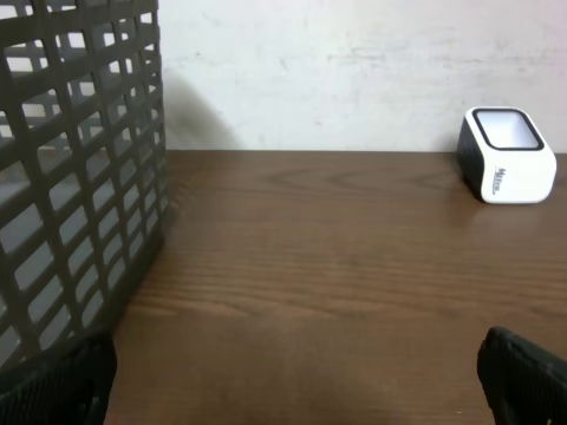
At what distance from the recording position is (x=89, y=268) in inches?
9.84

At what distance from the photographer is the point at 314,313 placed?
0.322 meters

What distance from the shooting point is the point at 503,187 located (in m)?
0.455

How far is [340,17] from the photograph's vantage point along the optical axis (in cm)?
50.4

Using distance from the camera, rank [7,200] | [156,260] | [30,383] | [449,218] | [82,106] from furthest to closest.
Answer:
[449,218] > [156,260] > [82,106] > [7,200] > [30,383]

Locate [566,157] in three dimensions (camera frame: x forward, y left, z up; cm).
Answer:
(58.2, -44.3, 8.6)

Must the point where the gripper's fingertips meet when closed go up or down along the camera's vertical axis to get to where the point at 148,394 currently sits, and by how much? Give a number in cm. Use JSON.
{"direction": "down", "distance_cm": 9.0}

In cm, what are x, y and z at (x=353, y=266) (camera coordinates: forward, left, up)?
(37.2, -6.9, -5.2)

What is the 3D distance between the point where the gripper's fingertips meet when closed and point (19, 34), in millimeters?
178

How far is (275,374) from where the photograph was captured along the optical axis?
27.2 centimetres

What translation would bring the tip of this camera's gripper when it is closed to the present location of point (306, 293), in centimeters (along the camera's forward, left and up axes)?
(24.6, -1.9, -3.8)

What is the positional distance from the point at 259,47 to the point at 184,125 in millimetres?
163

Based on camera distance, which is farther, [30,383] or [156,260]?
[156,260]

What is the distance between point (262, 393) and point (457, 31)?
0.509 meters

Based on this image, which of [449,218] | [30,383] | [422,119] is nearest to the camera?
[30,383]

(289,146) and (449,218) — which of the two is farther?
(289,146)

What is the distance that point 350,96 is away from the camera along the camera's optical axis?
0.560m

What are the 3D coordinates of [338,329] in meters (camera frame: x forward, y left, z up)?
(0.305, -0.044, -0.094)

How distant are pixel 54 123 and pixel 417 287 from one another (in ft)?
0.990

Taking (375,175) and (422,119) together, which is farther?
(422,119)

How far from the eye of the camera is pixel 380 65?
1.756 feet

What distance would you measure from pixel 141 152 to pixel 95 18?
0.105 meters

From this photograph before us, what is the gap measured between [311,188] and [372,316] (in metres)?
0.227

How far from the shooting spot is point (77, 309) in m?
0.241

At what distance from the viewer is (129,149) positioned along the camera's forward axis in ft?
0.935

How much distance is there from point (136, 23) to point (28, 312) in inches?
8.36

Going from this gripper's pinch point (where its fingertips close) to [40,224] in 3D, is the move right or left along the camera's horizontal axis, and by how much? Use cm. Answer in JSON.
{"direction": "left", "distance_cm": 12.4}
